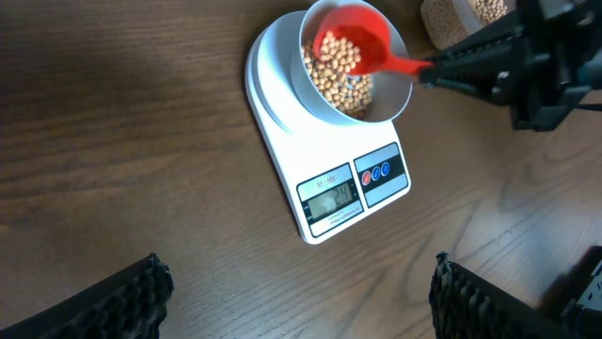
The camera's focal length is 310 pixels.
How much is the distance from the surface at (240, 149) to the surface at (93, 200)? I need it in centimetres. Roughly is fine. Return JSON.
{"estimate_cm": 13}
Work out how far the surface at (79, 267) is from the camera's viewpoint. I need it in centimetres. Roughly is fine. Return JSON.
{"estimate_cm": 22}
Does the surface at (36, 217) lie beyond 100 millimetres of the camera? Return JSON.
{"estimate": true}
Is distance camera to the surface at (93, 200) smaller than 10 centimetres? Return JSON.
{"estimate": false}
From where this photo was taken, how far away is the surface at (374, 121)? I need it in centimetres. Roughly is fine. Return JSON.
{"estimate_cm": 27}
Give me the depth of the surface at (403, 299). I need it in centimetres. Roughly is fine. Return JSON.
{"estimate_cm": 35}
